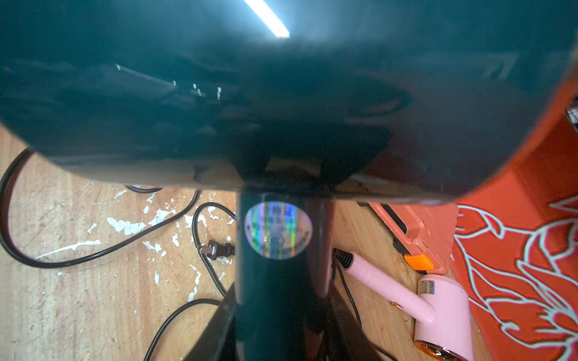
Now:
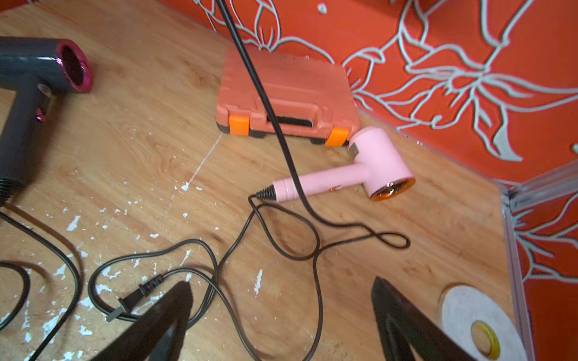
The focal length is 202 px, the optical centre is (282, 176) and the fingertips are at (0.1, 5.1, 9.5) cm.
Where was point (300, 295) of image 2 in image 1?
out of view
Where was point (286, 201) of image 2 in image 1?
[352, 277]
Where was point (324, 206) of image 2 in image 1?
[373, 307]
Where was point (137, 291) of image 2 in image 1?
[224, 247]
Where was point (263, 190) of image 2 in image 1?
[343, 252]
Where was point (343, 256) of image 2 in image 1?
out of view
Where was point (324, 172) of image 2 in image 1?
[395, 283]
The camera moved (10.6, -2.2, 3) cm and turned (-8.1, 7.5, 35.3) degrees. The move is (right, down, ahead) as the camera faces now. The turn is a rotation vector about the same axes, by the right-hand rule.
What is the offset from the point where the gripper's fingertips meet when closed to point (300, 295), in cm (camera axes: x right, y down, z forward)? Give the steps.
Match in image 1: out of view, so can't triangulate
Estimated depth ≈ 27.7 cm
Right of the camera ≈ 2.4 cm
Down from the camera ≈ 15.3 cm
Offset = (right, down, depth) - fingertips = (2.4, 15.3, 27.7) - (0.1, 5.1, 9.5) = (2.3, 10.2, 18.2) cm
Between the fingers? no
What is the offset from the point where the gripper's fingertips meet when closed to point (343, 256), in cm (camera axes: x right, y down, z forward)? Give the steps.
Match in image 1: out of view, so can't triangulate
Estimated depth ≈ 31.4 cm
Right of the camera ≈ 9.5 cm
Down from the camera ≈ 11.6 cm
Offset = (right, down, depth) - fingertips = (9.5, 11.6, 31.4) - (0.1, 5.1, 9.5) = (9.4, 6.5, 21.9) cm
Between the fingers? no
